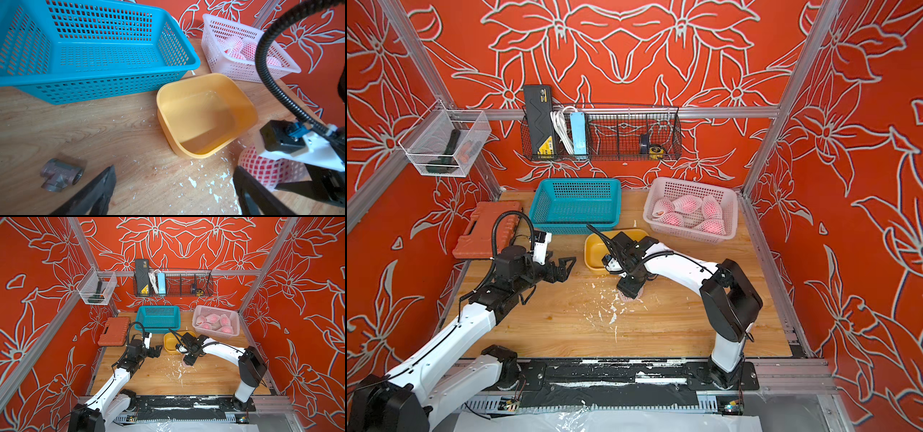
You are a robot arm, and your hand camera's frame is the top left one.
How far does the tub at [188, 153] sit from the gripper fingertips? Reply in plain English. 111 millimetres away.
how much do i slide the jaws over and up or down so they're lined up on the pipe fitting at [60, 175]
Reply in plain English. Move 167 millimetres to the left and 77 millimetres down to align with the pipe fitting at [60, 175].
Which way is the larger basket at [93, 93], left or right of the gripper jaws? Reply in plain English. It's left for the larger basket at [93, 93].
Along the approach direction, how far must the gripper still advance to reach the pipe fitting at [60, 175]? Reply in plain English. That'd be 50 millimetres.
Along the gripper's forward direction, how far do the fingertips have left to the larger basket at [93, 93]? Reply in plain English. The larger basket at [93, 93] is 165 millimetres ahead.
